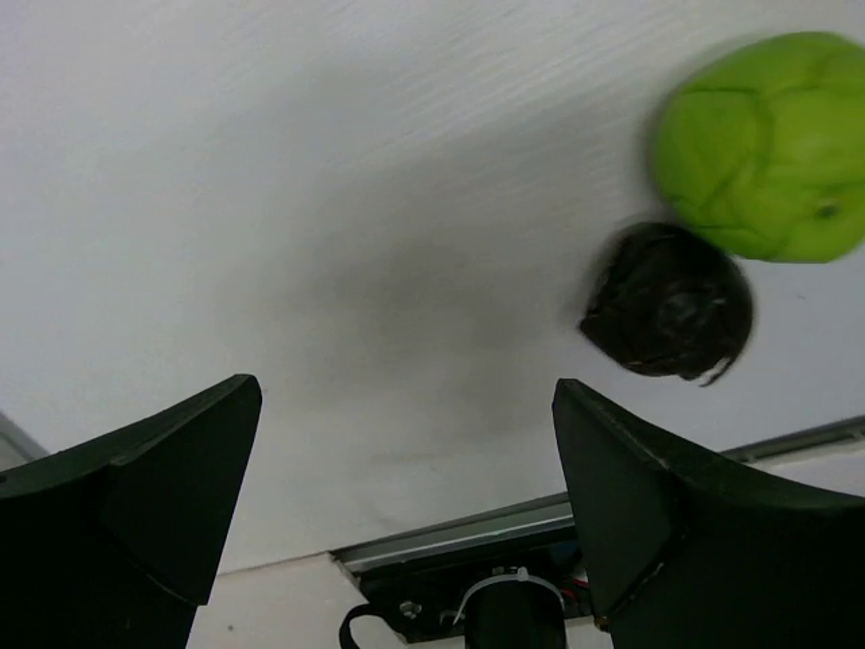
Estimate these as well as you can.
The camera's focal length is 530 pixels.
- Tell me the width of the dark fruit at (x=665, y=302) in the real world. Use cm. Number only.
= 5.8
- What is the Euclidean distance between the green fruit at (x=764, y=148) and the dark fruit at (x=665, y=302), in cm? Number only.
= 5.8
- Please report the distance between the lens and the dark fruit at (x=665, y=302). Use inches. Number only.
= 7.5
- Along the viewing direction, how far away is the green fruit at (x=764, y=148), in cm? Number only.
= 15.1
